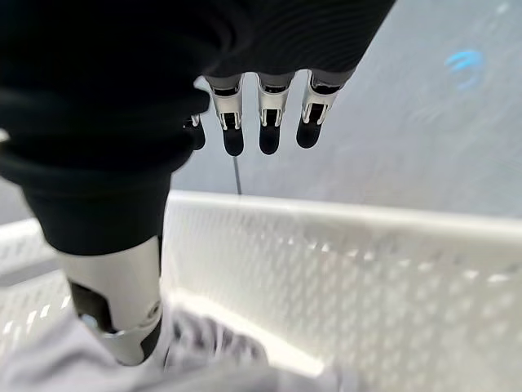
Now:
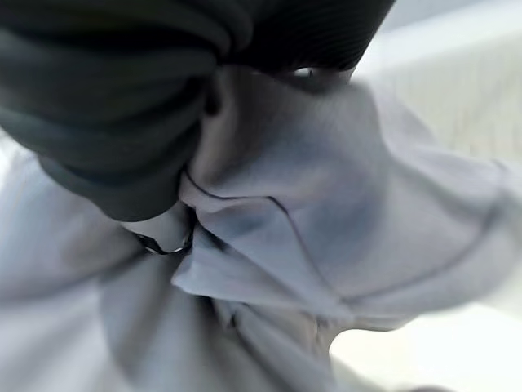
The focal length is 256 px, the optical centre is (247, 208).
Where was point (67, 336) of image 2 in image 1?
out of view
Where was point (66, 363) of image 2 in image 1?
out of view
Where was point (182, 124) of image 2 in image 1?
on the gripper
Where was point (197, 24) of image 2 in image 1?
on the gripper
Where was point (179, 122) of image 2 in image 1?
on the gripper
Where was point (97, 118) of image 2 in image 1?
on the gripper
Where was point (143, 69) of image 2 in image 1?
on the gripper
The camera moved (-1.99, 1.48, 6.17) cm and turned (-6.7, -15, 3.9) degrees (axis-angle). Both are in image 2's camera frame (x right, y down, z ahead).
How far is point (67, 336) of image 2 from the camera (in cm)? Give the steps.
Match in image 1: out of view, so can't triangulate
Depth by eye ≈ 9.5 cm
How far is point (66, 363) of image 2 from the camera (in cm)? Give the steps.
Match in image 1: out of view, so can't triangulate
Depth by eye ≈ 9.1 cm
